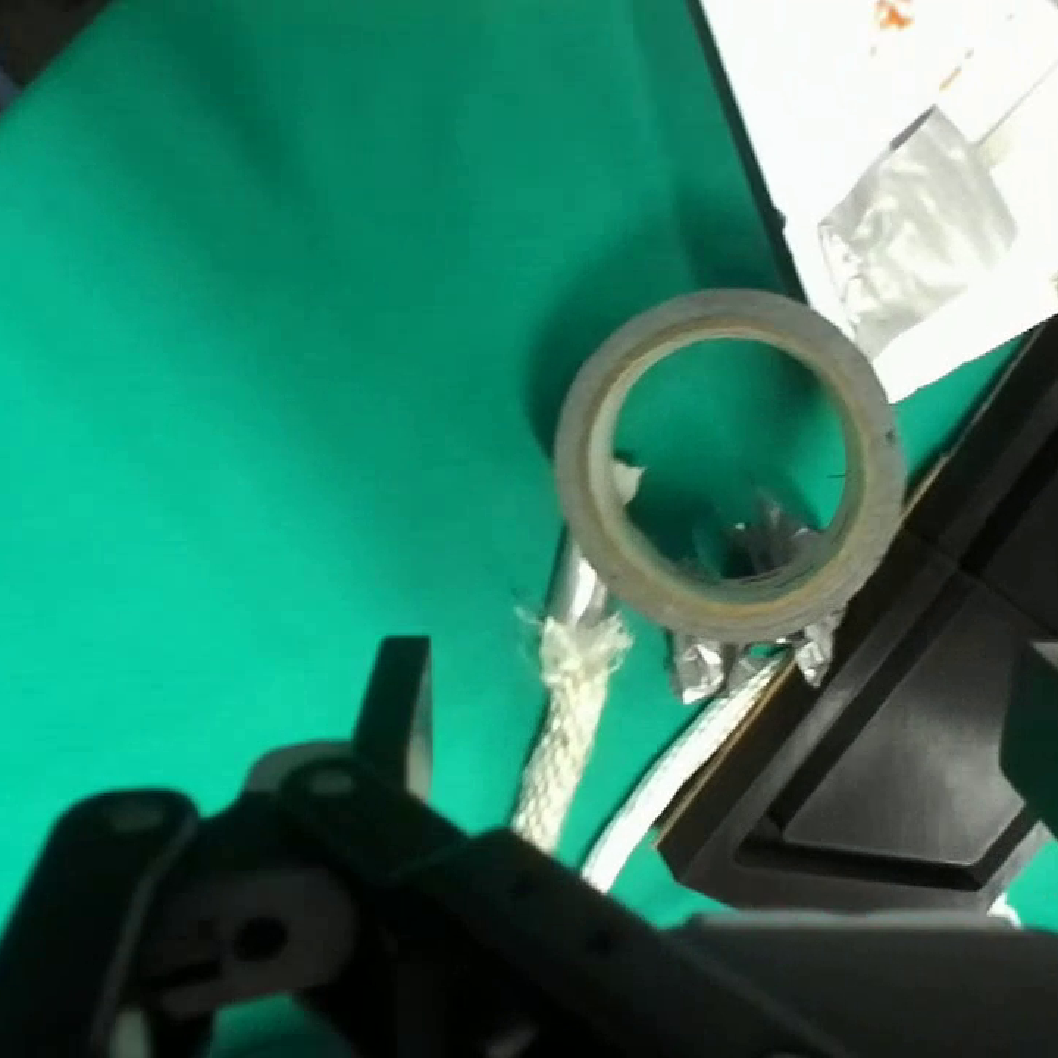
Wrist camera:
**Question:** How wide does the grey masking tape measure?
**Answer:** 10.0 cm

